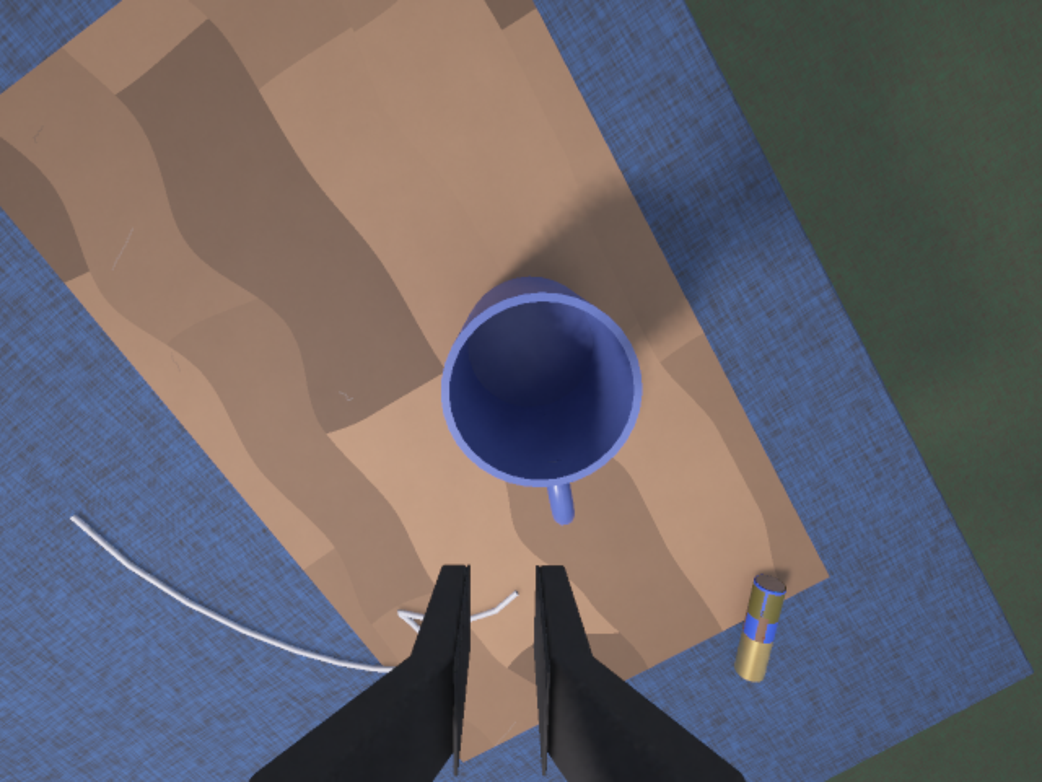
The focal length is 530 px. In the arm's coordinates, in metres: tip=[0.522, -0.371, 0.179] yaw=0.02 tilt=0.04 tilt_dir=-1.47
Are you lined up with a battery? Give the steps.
Battery: pixel (759, 628)
Going straight down, the gripper lands at: (505, 391)
Gap right in the picture ≈ 0.157 m
Gap up in the picture ≈ -0.142 m
Picture right, in the arm's axes = (cos(yaw), sin(yaw)) = (cos(0.02), sin(0.02)) = (1.000, 0.020)
Picture up, in the arm's axes = (-sin(yaw), cos(yaw)) = (-0.020, 1.000)
Move = gap right × picture right + gap up × picture up = 0.157 × (1.000, 0.020) + (-0.142) × (-0.020, 1.000) = (0.160, -0.139) m
Goal = tip + move = (0.522, -0.371) + (0.160, -0.139) = (0.682, -0.510) m
Distance to move = √(0.160² + (-0.139)²) = 0.212 m
Lined up (within 0.02 m)? 0.212 ≥ 0.02, so no
